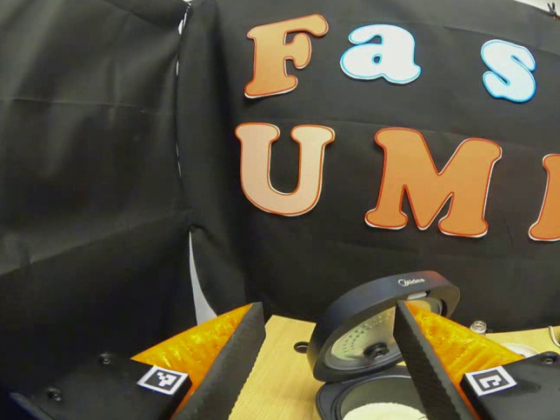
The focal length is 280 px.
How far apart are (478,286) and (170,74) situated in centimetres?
132.0

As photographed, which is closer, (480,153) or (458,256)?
(480,153)

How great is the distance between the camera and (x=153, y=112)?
31.52 inches

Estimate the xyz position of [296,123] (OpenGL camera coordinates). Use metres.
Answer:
(0.042, 0.290, -0.779)

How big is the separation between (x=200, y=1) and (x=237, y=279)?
52.35 inches

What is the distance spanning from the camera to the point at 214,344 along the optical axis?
0.106 metres

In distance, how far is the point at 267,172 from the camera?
34.01 inches

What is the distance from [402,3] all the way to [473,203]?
2.474ft

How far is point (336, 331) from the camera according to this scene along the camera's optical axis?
0.296 meters

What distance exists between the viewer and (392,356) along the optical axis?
1.274 feet

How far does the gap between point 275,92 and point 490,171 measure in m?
0.692

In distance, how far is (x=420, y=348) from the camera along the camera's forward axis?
3.68 inches

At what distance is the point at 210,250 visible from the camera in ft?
3.430

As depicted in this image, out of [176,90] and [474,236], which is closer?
[474,236]

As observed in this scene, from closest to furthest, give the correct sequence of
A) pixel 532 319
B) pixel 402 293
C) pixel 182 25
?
pixel 402 293
pixel 532 319
pixel 182 25

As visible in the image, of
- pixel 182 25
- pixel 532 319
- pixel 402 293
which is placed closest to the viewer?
pixel 402 293

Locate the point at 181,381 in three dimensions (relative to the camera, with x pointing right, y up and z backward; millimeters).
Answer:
(-35, -64, -72)

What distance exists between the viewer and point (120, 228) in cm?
70.2

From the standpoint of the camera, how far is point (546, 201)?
53.7 cm

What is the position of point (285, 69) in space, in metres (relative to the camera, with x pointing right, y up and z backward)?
(0.002, 0.491, -0.758)

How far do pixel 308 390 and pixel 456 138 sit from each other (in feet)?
2.708

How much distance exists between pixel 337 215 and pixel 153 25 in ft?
3.211
